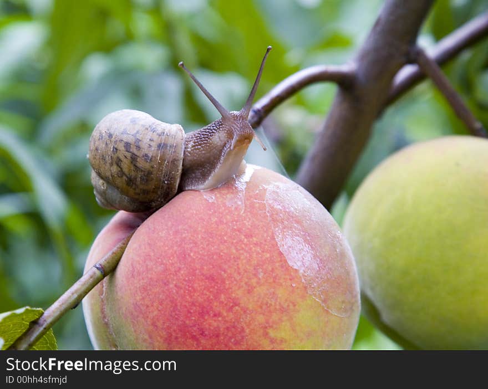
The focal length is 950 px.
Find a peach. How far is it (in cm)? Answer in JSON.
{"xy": [227, 273], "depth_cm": 23.0}
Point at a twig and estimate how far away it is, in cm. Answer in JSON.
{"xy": [71, 297], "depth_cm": 23.0}
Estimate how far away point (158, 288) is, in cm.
23.2
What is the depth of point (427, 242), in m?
0.28
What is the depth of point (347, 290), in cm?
24.4
